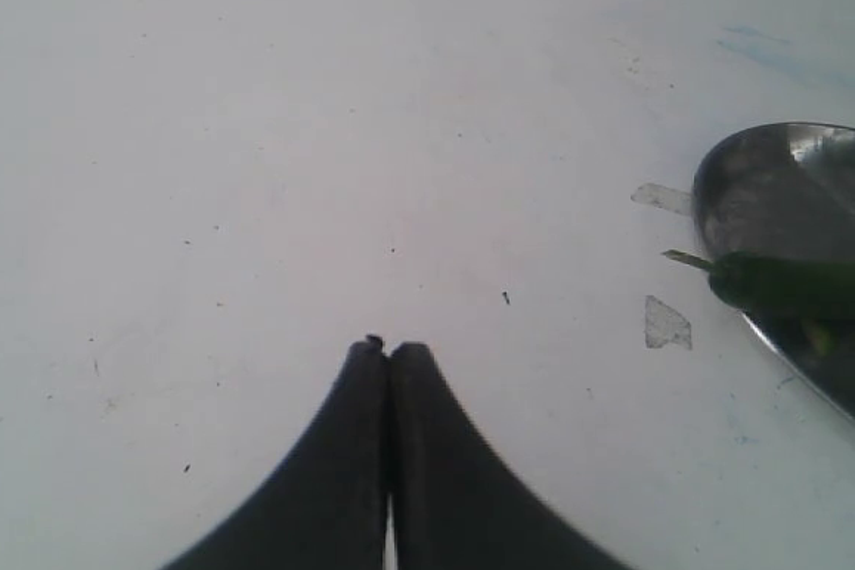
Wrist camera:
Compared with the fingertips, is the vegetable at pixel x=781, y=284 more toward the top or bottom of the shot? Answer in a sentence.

The vegetable at pixel x=781, y=284 is nearer the top of the shot than the fingertips.

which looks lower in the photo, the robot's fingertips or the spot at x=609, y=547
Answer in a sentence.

In the photo, the spot at x=609, y=547 appears lower than the robot's fingertips.

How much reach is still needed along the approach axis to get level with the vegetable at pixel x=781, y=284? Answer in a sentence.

I'd say 20.0 cm.

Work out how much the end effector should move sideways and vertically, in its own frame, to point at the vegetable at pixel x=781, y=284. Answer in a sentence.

It's 18.2 cm right and 8.1 cm down in the gripper's frame.

